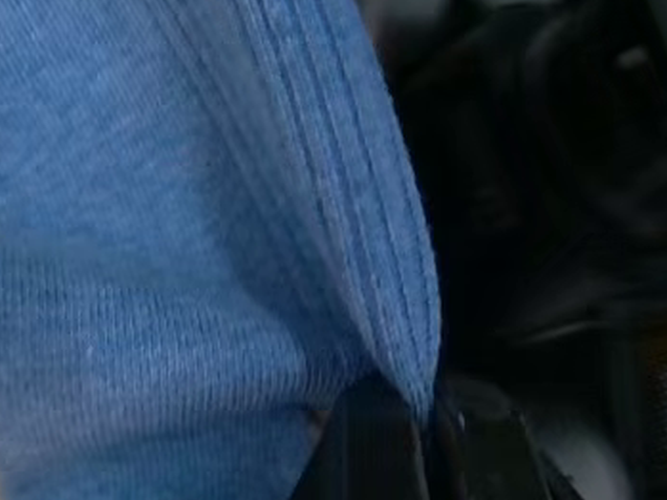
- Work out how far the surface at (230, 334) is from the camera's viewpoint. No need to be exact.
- 95 mm.
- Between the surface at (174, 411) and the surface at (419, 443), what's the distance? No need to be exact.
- 33 mm.
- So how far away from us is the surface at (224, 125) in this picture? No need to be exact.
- 104 mm.
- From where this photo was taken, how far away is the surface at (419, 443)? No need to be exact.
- 73 mm.
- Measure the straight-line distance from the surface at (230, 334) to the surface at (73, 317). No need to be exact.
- 19 mm.
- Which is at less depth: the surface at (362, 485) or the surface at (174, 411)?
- The surface at (362, 485).
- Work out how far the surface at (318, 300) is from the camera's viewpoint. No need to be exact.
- 98 mm.
